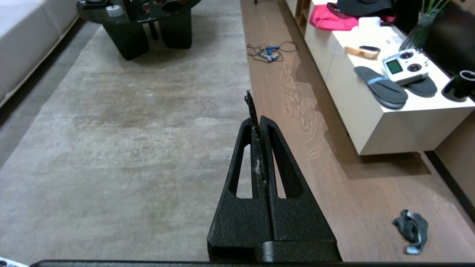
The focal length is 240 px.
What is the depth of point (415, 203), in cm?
109.3
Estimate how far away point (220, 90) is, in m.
1.650
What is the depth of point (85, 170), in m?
1.262
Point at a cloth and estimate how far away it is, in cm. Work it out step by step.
Location: (411, 229)
Edge pixels: (402, 235), (427, 224)
Size in the image = √((427 − 402)² + (235 − 224)²) = 27 px
Physical size ≈ 10.6 cm
Depth = focal length × physical size / size in the image = 240 × 10.6 / 27 = 94.2 cm
